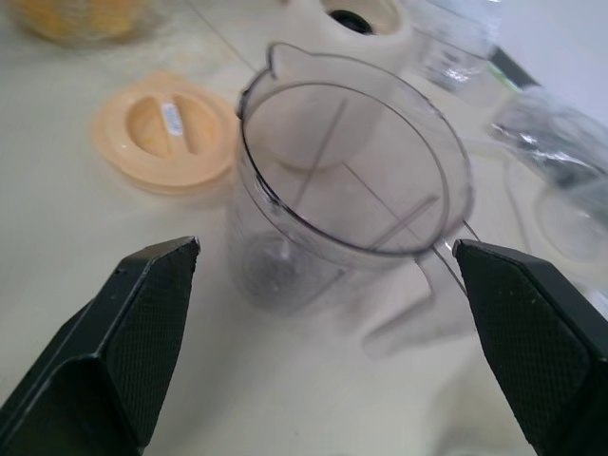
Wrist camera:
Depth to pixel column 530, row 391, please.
Approximately 0.07 m

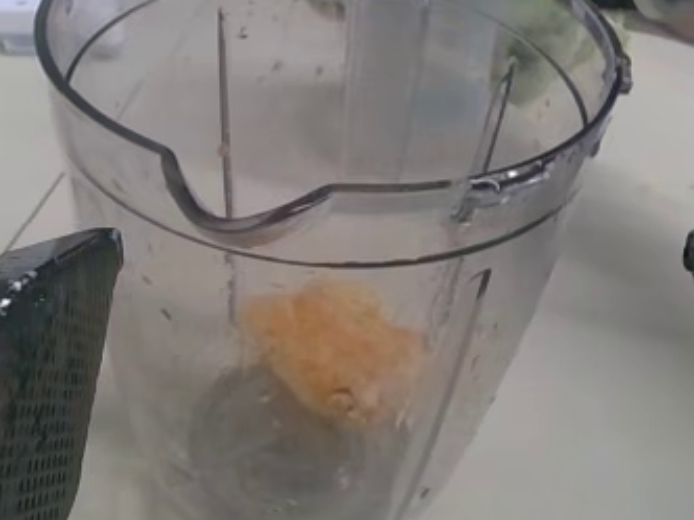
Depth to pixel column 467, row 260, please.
Approximately 0.16 m

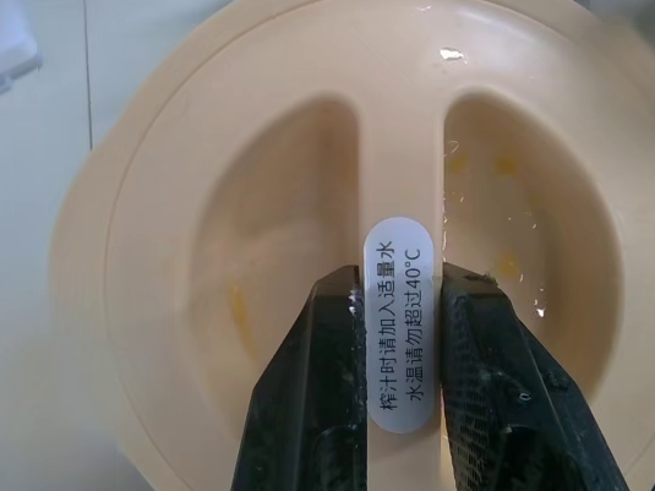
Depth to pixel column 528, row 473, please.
Approximately 0.06 m

